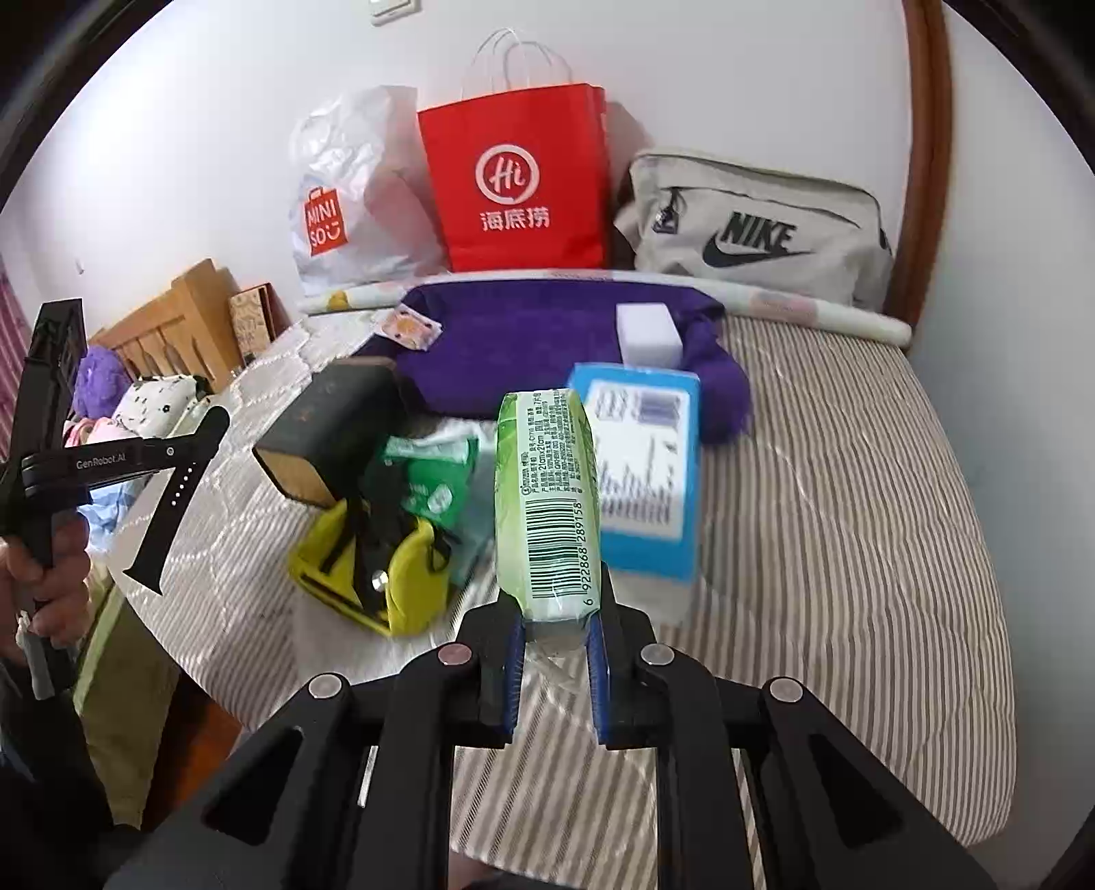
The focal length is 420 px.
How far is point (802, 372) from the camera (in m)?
0.368
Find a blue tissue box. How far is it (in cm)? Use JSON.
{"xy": [640, 465], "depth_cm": 22.0}
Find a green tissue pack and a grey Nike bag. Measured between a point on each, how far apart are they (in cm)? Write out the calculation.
Green tissue pack: pixel (547, 493), depth ≈ 11.2 cm
Grey Nike bag: pixel (753, 226), depth ≈ 39.4 cm
Offset across the image ≈ 36.8 cm
Depth offset = 39.4 − 11.2 = 28.2 cm
Total distance = √(offset across the image² + depth offset²) = √(36.8² + 28.2²) = 46.4 cm
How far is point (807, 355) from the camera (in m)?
0.388
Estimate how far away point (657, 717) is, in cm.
6.7
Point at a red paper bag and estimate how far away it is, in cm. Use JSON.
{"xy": [520, 178], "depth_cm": 44.4}
